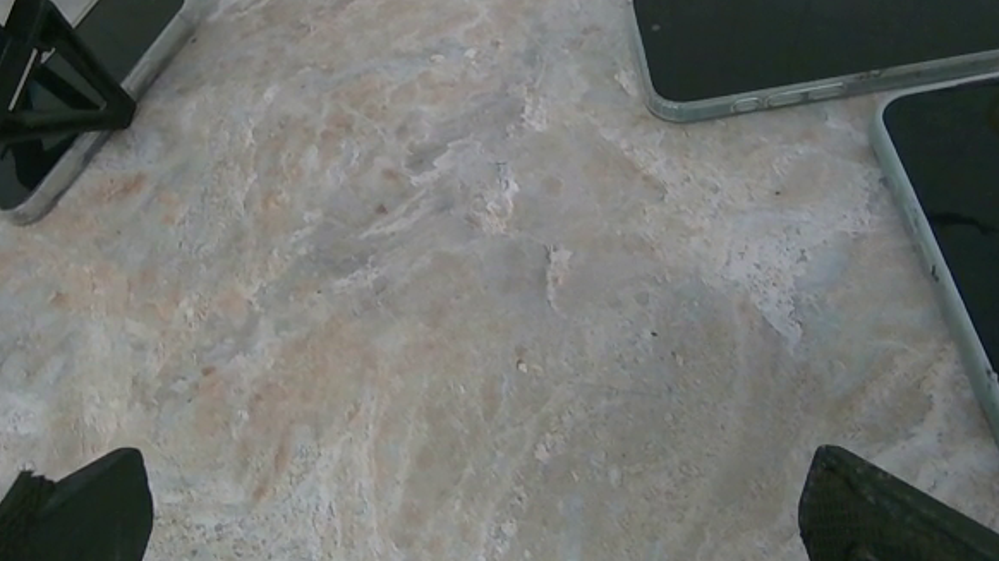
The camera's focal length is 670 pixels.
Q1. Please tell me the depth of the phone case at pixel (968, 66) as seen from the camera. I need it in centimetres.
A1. Approximately 24 cm.

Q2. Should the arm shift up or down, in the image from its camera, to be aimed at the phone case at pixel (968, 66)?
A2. Up.

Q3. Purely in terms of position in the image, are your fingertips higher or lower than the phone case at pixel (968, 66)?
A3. Lower.

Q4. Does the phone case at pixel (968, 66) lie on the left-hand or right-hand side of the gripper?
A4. Right.

